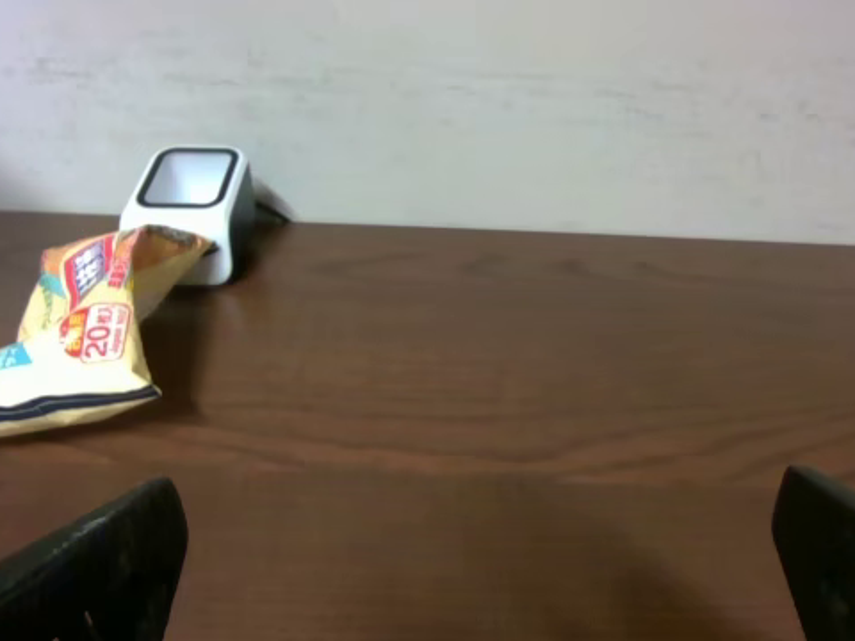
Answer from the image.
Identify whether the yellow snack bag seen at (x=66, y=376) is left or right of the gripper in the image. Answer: left
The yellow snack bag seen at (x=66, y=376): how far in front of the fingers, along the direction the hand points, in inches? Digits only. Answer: 7.4
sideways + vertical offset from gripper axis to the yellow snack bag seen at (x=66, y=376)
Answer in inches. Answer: left 8.4, then down 3.2
